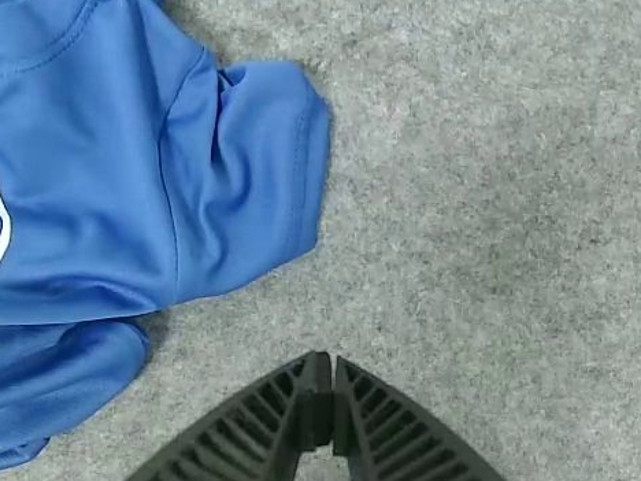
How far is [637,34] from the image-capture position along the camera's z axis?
0.956ft

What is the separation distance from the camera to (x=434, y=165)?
0.927ft

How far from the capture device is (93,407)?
0.257 metres

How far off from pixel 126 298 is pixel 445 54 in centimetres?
17.8

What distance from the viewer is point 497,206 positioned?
0.281 metres

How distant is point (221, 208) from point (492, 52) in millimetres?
144

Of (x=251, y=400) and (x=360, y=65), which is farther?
(x=360, y=65)

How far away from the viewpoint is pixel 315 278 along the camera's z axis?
27.6 centimetres

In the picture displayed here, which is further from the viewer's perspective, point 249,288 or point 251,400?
point 249,288

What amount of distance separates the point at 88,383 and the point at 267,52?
0.162m

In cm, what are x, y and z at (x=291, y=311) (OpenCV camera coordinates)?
(-1.3, 3.1, 27.4)

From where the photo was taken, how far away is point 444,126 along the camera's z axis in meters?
0.285

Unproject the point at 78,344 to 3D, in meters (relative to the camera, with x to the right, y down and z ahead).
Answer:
(-0.096, 0.041, 0.251)

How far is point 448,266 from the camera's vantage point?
277mm

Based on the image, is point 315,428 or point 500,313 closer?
point 315,428

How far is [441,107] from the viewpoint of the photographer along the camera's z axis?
28.6 centimetres

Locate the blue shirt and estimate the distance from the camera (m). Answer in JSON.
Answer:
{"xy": [73, 203], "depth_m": 0.253}

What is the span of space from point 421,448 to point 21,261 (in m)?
0.196
